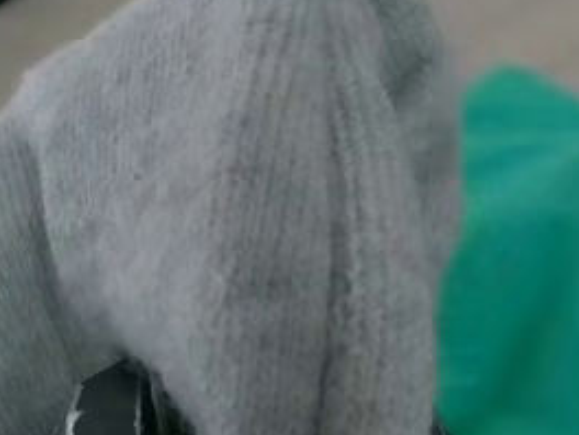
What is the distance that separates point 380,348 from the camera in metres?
0.06

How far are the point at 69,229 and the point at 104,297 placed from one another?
0.01 m

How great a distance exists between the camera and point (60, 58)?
0.10 meters

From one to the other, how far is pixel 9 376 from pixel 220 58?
0.05 meters

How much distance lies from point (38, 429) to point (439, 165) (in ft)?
0.17

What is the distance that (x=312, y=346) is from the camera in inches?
2.43

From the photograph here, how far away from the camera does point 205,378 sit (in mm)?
65

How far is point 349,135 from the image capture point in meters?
0.07

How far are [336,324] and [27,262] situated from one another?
50mm

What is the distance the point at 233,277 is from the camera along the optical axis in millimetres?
64

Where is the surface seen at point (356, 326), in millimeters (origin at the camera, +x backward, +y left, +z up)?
(-62, -5, -8)

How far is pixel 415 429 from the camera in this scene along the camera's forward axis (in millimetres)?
61

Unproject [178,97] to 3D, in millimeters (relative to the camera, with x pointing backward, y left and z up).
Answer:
(-79, 10, 11)

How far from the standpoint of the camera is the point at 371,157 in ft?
0.23

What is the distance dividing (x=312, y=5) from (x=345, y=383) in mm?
33

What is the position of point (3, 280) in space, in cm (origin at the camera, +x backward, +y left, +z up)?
(-9.9, 3.4, -0.7)

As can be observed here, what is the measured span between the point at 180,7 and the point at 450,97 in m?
0.03

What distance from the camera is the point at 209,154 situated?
70 mm
